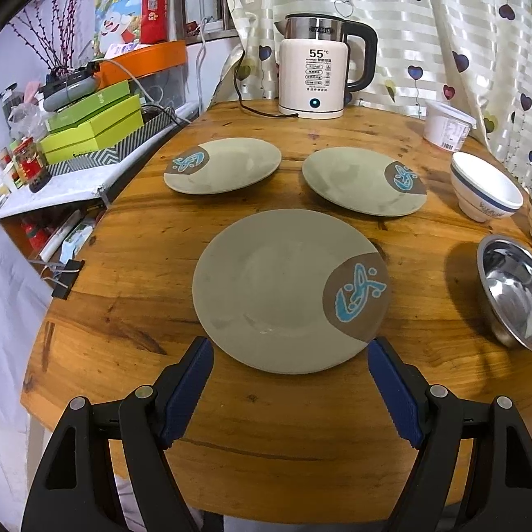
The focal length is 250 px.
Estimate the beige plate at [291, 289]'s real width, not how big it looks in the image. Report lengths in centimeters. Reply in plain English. Width-wise, the beige plate at [291, 289] comes in at 14.6 cm.
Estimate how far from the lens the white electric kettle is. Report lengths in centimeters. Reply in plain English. From the viewpoint of this photo, the white electric kettle is 39.0 cm away.
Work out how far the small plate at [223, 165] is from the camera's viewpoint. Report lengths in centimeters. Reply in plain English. The range from the camera to the small plate at [223, 165] is 29.8 cm.
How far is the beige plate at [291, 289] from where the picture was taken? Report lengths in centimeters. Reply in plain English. The camera is separated from the beige plate at [291, 289] by 19.0 cm.
